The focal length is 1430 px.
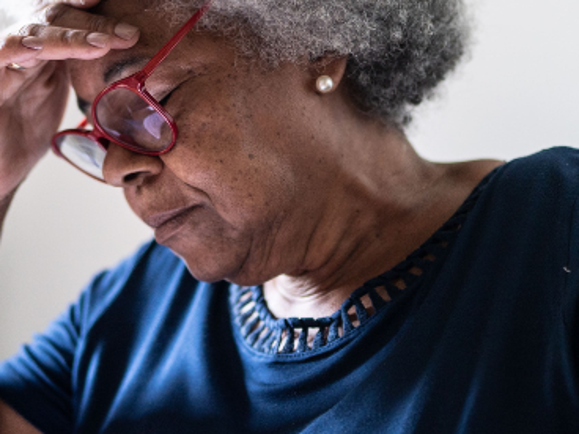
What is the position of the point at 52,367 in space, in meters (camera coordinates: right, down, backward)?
(-0.21, 0.13, -1.26)

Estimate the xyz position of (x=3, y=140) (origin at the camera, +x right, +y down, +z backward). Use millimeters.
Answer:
(-236, -63, -1167)

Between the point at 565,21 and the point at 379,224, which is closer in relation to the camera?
the point at 379,224

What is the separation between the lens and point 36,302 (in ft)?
8.86

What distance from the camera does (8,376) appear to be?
126cm

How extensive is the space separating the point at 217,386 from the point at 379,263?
0.15 metres

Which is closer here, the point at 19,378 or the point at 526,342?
the point at 526,342

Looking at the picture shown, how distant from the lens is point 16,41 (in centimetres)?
106

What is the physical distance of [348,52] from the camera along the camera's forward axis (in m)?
1.12

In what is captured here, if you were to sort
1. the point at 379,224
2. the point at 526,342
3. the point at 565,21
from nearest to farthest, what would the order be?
the point at 526,342, the point at 379,224, the point at 565,21

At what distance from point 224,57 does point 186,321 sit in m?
0.23

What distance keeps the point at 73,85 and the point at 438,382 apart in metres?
0.39

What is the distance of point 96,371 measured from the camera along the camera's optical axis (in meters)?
1.21

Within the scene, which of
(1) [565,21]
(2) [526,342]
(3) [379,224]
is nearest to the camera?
(2) [526,342]

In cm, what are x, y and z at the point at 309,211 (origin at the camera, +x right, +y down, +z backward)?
(1, 0, -109)

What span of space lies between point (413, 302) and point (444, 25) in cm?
29

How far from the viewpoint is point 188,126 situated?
1.06 metres

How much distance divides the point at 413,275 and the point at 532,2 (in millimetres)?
956

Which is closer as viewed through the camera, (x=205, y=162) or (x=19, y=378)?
(x=205, y=162)

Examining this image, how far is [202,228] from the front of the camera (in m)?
1.08

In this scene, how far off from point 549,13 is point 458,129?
0.21m

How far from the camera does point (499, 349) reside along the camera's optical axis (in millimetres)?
915

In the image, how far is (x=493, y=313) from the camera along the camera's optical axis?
3.08ft
